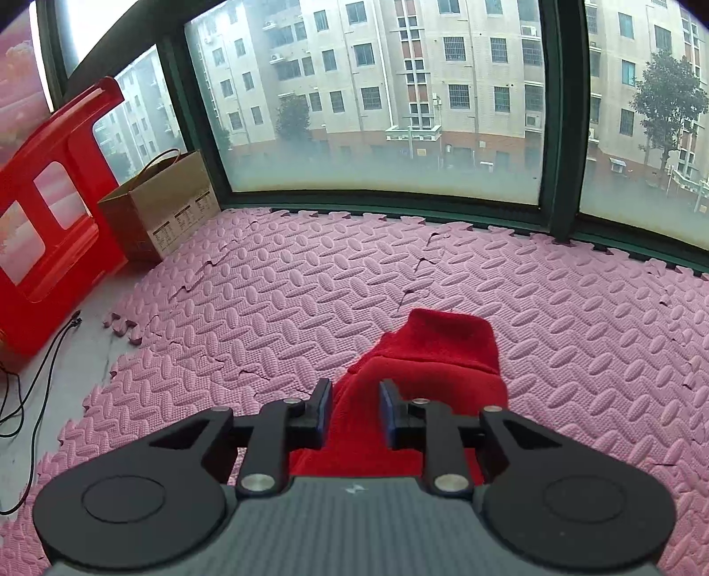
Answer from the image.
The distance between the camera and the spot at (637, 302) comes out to 25.1 cm.
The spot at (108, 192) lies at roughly 48.1 cm from the camera.
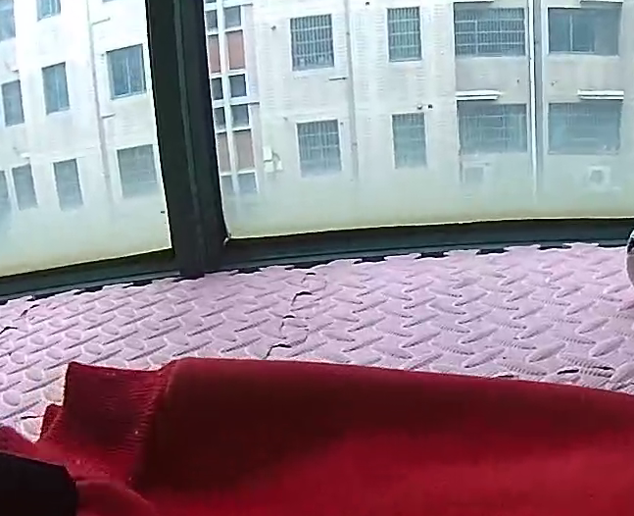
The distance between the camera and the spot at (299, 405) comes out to 24.6 cm.
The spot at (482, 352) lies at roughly 43.8 cm from the camera.
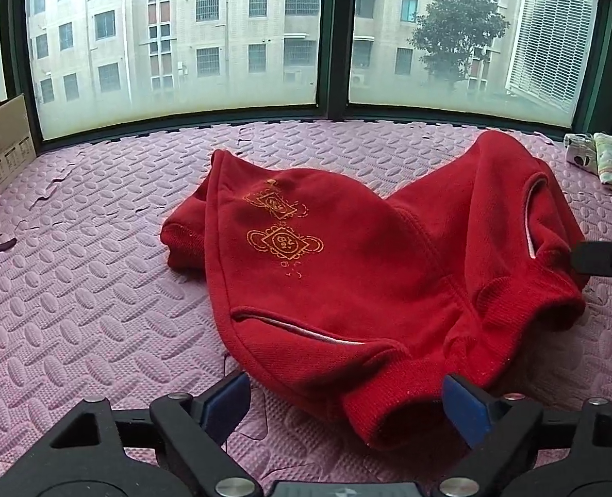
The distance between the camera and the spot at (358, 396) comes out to 15.5 cm.
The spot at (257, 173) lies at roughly 36.7 cm from the camera.
